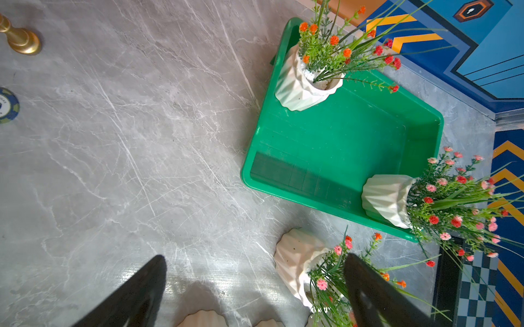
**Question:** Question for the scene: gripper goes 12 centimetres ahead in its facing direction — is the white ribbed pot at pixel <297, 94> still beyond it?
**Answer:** Yes

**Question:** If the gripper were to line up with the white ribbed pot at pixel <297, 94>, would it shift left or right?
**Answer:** right

